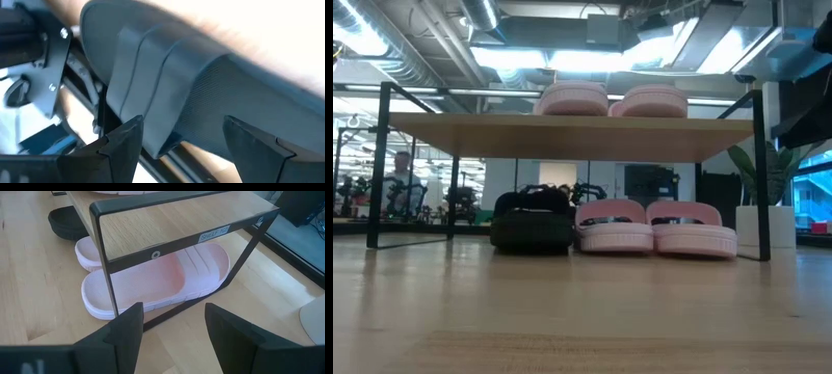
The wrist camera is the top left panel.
Q1. For alignment with the strap at (142, 76), is a rightward move of the end effector required?
A1. no

Q2. How much more must the gripper move forward for its fingers to be level with the strap at (142, 76), in cm?
A2. 2.4

Q3. In the eye-in-hand camera, how far vertically is the strap at (142, 76) from the gripper's approach line, in cm?
A3. up 2.5

